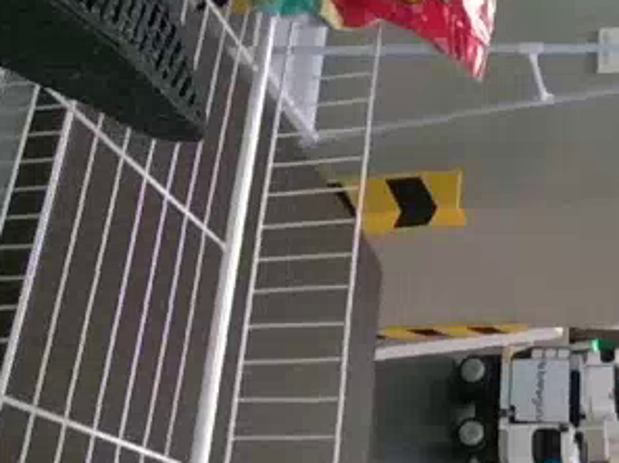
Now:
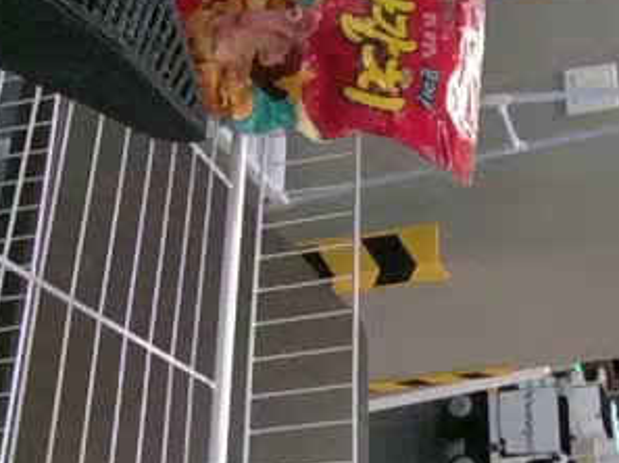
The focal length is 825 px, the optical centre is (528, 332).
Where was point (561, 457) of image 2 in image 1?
[569, 429]
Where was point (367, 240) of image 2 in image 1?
[390, 181]
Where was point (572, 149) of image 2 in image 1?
[599, 107]
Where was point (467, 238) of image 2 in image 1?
[489, 187]
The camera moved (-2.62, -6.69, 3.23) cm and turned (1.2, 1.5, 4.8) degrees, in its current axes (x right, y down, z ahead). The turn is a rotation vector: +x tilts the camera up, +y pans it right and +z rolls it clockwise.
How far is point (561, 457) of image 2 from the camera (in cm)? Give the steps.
Same point in image 1: (569, 429)
Lens distortion: small
Corrected for the turn = (569, 429) rotated by (-1.2, -1.5, -4.8) degrees = (556, 444)
Parallax in y = 444 - 457 = -13 px
Pixels from centre = 444 - 332 = 112 px
Depth = (focal length * move down - pixels from centre * move ahead) / parallax = (825 * (-6.69) - 112 * 3.23) / (-13) = (-5519.25 - 361.76) / (-13) = -5881.01 / (-13) = 452.4 cm
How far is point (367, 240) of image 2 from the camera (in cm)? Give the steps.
Same point in image 1: (390, 181)
Lens distortion: small
Corrected for the turn = (390, 181) rotated by (-1.2, -1.5, -4.8) degrees = (357, 211)
Parallax in y = 211 - 240 = -29 px
Pixels from centre = 211 - 332 = -121 px
Depth = (focal length * move down - pixels from centre * move ahead) / parallax = (825 * (-6.69) - (-121) * 3.23) / (-29) = (-5519.25 - (-390.83)) / (-29) = -5128.42 / (-29) = 176.8 cm
